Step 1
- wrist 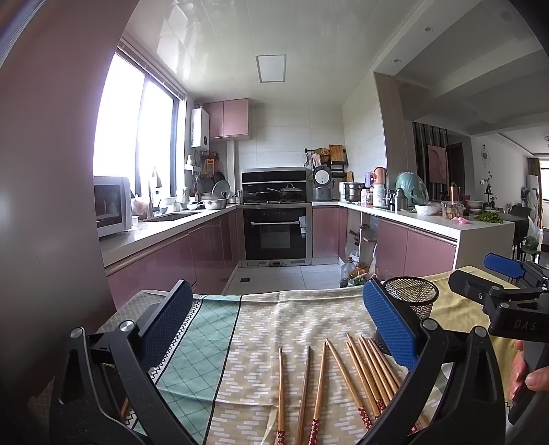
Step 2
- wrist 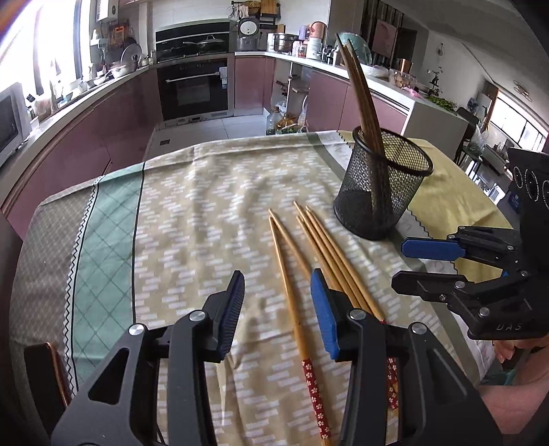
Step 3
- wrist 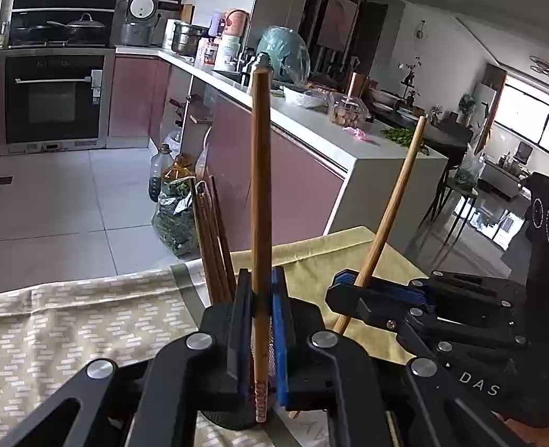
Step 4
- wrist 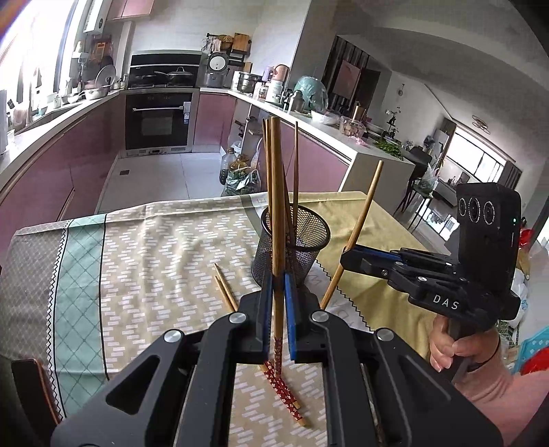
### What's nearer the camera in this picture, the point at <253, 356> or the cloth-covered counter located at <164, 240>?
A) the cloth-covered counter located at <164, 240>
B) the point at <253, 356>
B) the point at <253, 356>

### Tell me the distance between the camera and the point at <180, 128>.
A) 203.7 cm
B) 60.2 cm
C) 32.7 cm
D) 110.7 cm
A) 203.7 cm

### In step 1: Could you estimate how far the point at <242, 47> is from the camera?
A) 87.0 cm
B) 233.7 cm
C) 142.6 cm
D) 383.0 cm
C) 142.6 cm

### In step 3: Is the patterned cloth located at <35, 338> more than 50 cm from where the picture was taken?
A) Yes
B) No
B) No

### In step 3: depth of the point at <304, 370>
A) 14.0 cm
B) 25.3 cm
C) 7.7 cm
C) 7.7 cm

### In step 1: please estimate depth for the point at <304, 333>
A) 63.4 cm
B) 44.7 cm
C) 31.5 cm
C) 31.5 cm

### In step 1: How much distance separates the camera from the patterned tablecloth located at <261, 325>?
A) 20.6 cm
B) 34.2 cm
B) 34.2 cm

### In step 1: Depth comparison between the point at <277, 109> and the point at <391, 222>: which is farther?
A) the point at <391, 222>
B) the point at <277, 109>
B) the point at <277, 109>

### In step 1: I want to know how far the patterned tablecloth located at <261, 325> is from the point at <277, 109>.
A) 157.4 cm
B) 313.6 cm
B) 313.6 cm

